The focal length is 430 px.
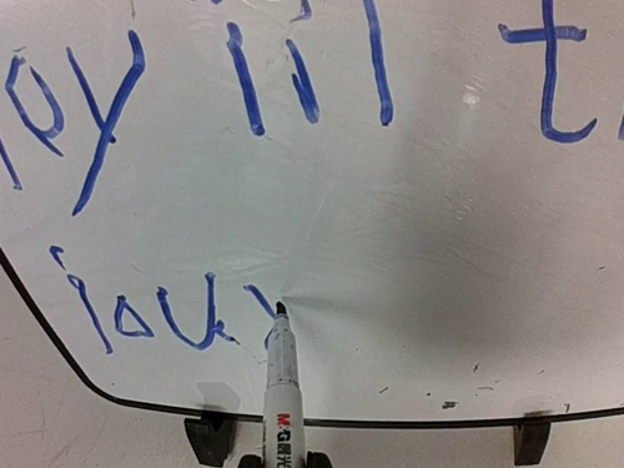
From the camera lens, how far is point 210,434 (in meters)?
0.186

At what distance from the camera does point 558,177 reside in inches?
4.30

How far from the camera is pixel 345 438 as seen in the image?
20.1cm

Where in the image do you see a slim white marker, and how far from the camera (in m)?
[282,433], 0.095 m

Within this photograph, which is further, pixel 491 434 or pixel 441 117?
pixel 491 434

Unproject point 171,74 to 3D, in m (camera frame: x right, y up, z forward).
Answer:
(-0.037, 0.043, 0.105)

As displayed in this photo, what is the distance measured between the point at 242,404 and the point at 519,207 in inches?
5.91

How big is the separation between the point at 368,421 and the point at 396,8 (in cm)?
17.1

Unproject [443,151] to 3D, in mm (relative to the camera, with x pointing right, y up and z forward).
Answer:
(35, 22, 110)

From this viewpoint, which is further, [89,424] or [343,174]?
[89,424]

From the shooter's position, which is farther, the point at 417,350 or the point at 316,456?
the point at 417,350

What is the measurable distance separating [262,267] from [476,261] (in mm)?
69

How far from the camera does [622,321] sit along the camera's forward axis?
138 millimetres

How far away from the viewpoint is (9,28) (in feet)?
0.316

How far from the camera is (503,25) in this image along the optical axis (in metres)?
0.088

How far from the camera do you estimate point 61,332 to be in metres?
0.179

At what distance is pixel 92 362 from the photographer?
0.625 ft
